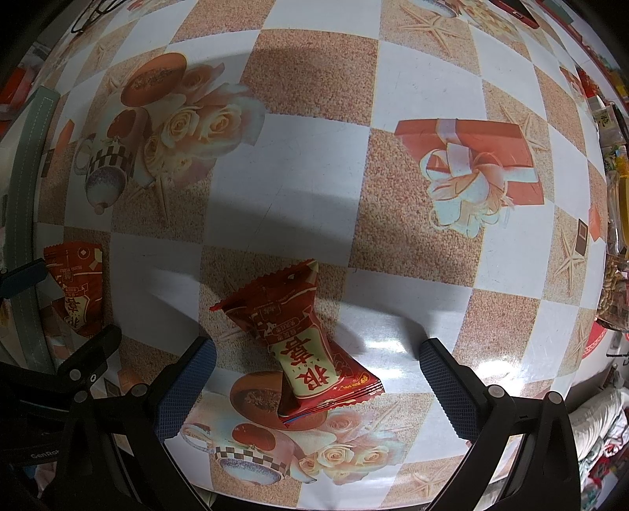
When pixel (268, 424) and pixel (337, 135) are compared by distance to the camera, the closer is pixel (337, 135).
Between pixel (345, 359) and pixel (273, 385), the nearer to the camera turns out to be pixel (345, 359).
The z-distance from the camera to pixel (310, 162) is 15.9 cm.
